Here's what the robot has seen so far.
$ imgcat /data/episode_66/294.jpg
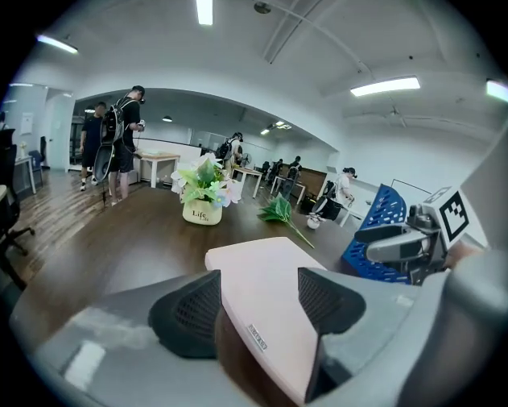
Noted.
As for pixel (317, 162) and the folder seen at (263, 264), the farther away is pixel (317, 162).
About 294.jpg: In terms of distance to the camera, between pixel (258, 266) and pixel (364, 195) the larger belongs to pixel (364, 195).
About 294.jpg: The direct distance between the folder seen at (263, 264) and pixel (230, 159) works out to 2.51m.
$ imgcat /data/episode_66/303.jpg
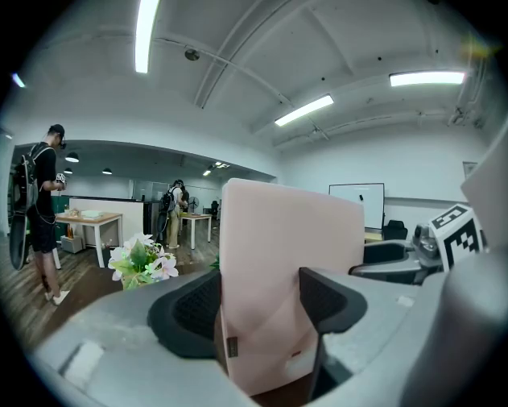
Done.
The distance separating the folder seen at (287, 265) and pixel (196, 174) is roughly 6.06m.
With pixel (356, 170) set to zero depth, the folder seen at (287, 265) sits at -2.00m.
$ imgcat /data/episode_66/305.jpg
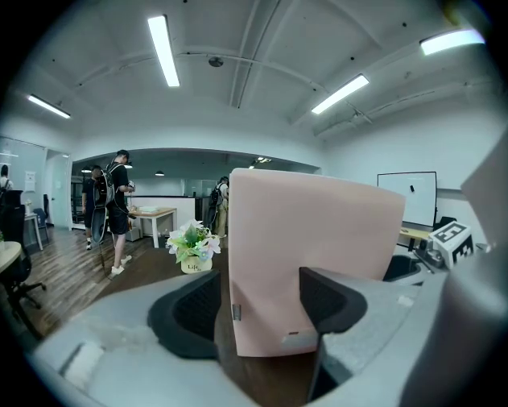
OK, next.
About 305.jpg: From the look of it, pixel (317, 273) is 0.07m from the camera.
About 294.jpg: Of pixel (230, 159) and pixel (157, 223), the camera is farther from pixel (230, 159).
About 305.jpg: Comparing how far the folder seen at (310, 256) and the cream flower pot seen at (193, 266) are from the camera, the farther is the cream flower pot.
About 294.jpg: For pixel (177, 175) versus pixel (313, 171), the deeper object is pixel (313, 171).
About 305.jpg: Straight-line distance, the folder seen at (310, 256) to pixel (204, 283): 0.08m.
